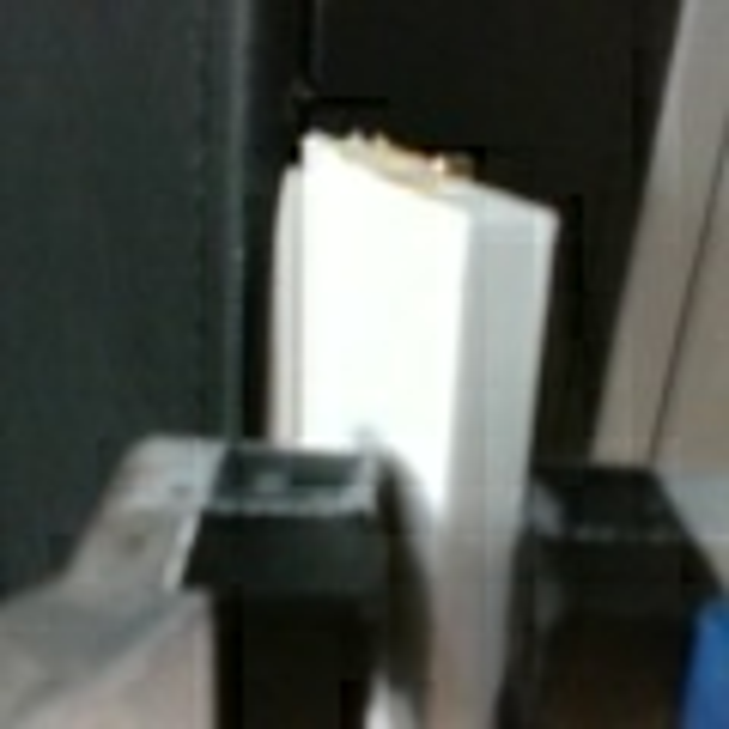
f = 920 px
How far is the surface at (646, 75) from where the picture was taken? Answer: about 90 millimetres
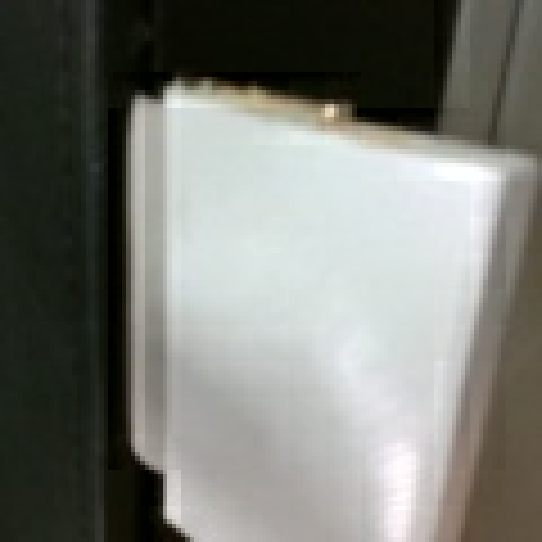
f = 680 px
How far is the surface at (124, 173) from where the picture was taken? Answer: about 68 millimetres
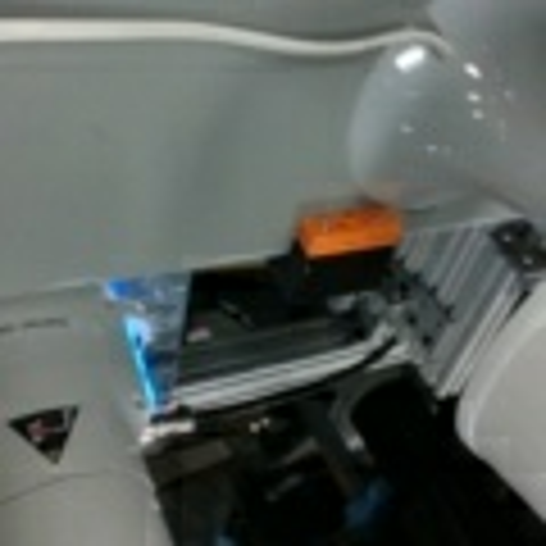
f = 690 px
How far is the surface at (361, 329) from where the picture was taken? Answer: about 787 millimetres
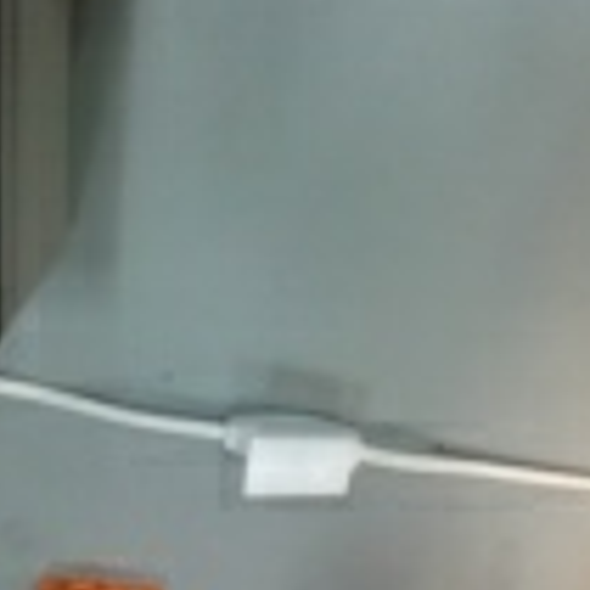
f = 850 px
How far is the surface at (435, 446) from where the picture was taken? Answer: about 371 millimetres
